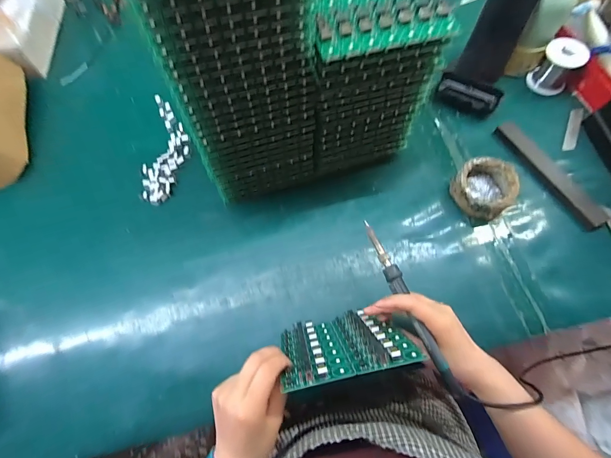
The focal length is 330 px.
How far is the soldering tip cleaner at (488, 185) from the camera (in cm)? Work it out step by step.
Endpoints: (448, 189), (519, 189)
Real size ≈ 10.8 cm
Size in pixels = 519 - 448 = 71 px
Depth = focal length * real size / size in pixels = 330 * 10.8 / 71 = 50.2 cm
